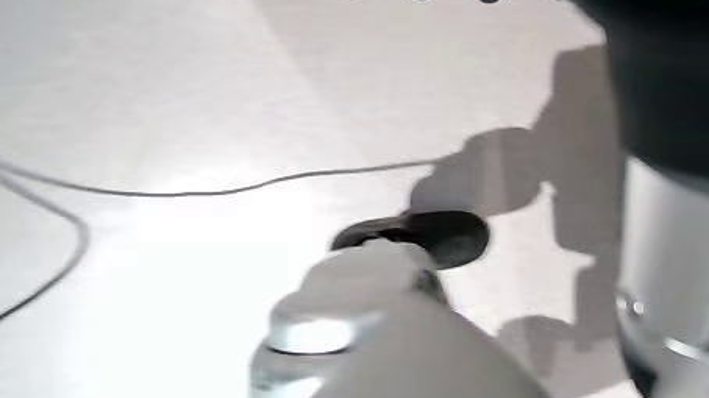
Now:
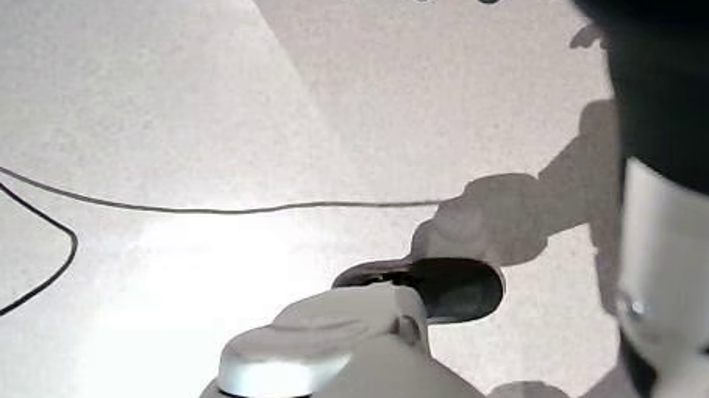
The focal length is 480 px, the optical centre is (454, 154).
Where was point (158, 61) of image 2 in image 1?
[136, 35]
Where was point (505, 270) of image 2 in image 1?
[492, 220]
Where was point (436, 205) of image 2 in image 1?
[425, 164]
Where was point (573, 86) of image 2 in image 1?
[552, 42]
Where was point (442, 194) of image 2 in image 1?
[431, 153]
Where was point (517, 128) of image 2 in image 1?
[500, 86]
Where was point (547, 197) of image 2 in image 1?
[530, 150]
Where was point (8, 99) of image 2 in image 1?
out of view
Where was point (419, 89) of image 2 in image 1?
[402, 52]
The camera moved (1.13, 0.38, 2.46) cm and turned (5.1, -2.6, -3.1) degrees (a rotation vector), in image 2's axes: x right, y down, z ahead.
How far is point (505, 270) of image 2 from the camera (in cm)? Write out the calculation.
Same point in image 1: (492, 220)
Lens distortion: small
With the camera's turn undone = (492, 220) rotated by (-5.1, 2.6, 3.1) degrees = (510, 267)
Disparity in x = 510 - 505 = 5 px, too small to triangulate
Depth: about 57.3 cm
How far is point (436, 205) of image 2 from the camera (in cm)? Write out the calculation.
Same point in image 1: (425, 164)
Lens distortion: small
With the camera's turn undone = (425, 164) rotated by (-5.1, 2.6, 3.1) degrees = (445, 206)
Disparity in x = 445 - 436 = 9 px, too small to triangulate
Depth: about 59.1 cm
